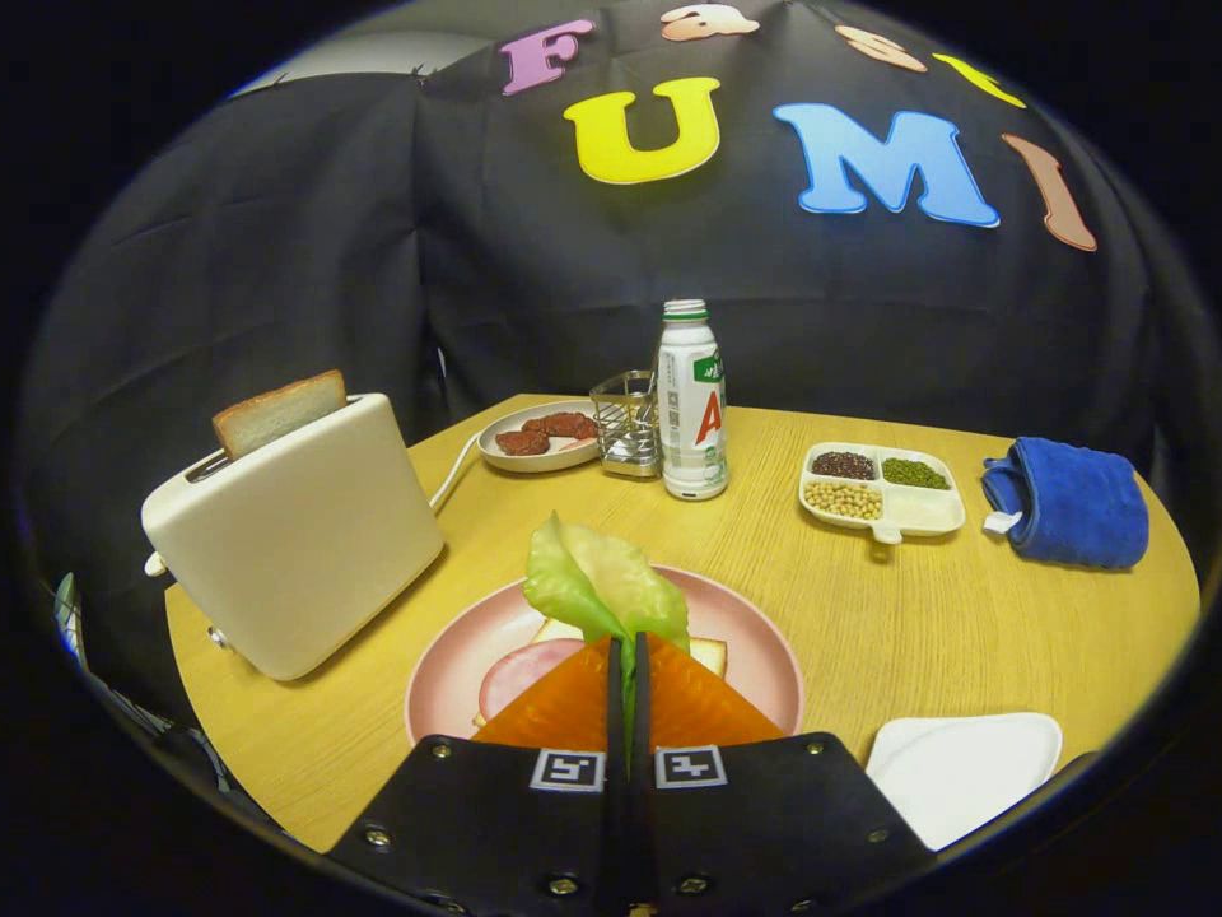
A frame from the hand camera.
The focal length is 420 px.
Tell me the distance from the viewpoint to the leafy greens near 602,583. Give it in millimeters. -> 153 millimeters
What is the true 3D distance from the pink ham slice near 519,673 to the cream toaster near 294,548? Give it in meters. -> 0.167 meters
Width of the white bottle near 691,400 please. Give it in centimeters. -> 5.8 centimeters
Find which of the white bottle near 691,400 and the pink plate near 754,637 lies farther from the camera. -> the white bottle
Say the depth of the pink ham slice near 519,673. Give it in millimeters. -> 196 millimeters
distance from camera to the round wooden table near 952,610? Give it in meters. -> 0.211 meters
